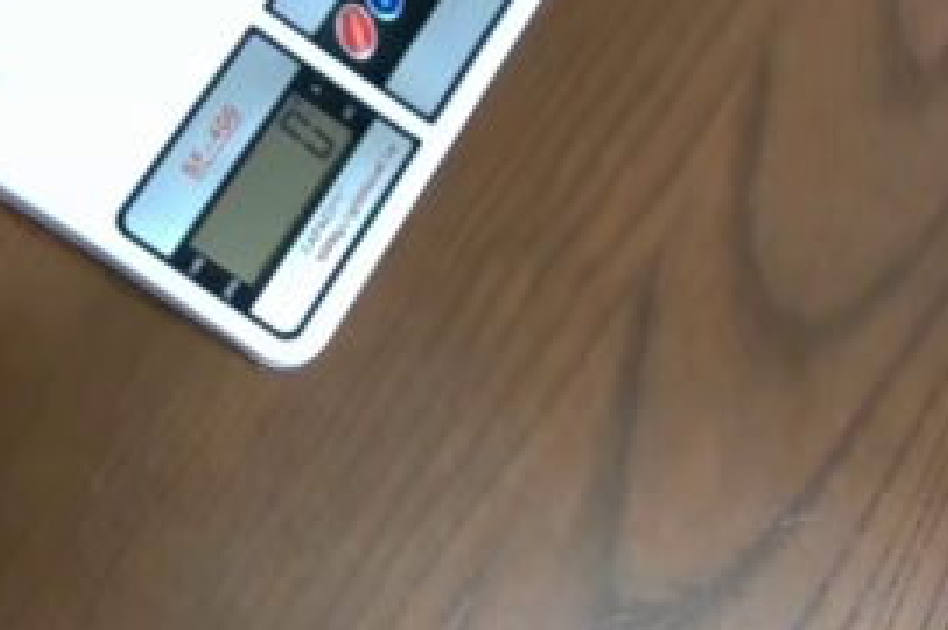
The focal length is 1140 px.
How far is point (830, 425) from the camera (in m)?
0.321
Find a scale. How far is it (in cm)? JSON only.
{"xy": [204, 92], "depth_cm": 30.0}
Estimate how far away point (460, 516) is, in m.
0.303
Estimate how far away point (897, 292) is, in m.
0.333
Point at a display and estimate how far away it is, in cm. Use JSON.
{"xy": [274, 187], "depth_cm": 29.9}
